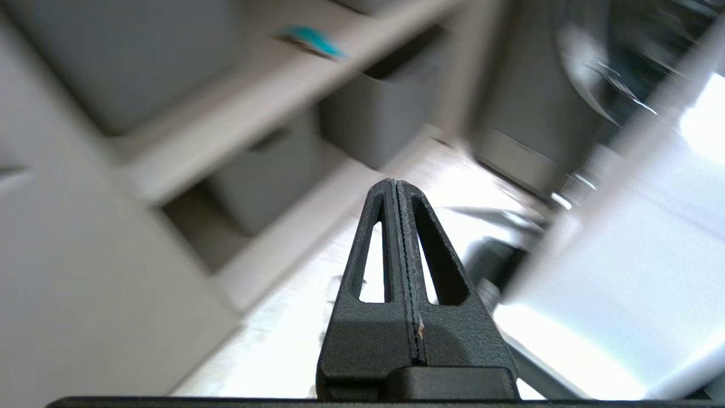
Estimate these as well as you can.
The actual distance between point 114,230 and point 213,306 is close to 29 centimeters.
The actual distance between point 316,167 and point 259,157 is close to 24 centimeters.
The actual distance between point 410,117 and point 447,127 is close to 13 centimeters.
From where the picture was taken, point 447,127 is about 107 centimeters away.
